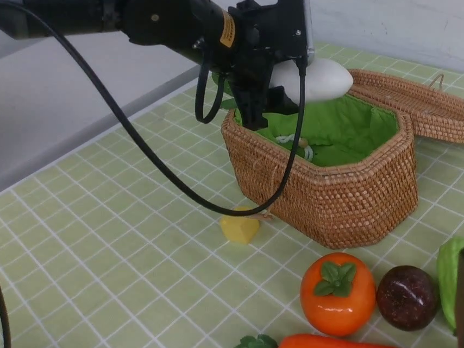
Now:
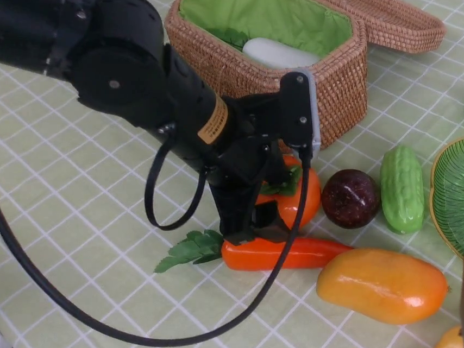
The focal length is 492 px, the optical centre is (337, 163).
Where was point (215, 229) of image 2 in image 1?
[269, 334]
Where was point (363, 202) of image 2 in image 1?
[421, 302]
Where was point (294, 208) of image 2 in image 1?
[349, 309]
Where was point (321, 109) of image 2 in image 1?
[372, 204]
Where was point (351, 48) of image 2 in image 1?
[398, 142]
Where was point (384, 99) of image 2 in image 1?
[435, 189]
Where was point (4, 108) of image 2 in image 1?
[71, 215]
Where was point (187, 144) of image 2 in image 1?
moved
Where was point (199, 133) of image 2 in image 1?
moved
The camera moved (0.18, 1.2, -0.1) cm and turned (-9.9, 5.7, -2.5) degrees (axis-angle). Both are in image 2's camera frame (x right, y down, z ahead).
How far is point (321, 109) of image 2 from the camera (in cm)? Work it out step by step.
Match in image 1: (372, 204)
Lens distortion: small
With the camera's turn undone = (372, 204) rotated by (9.9, -5.7, 2.5) degrees = (323, 119)
Disparity in y = 119 - 109 = 10 px
Pixels from centre = 119 - 163 = -44 px
Depth = (focal length * move down - pixels from centre * move ahead) / disparity = (492 * 1.2 - (-44) * (-0.1)) / 10 = (590.4 - 4.4) / 10 = 586 / 10 = 58.6 cm
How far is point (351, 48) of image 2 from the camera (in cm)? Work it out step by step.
Match in image 1: (398, 142)
Lens distortion: small
With the camera's turn undone = (398, 142) rotated by (9.9, -5.7, 2.5) degrees = (352, 57)
Disparity in y = 57 - 48 = 9 px, too small to triangulate
Depth ~ 57.6 cm
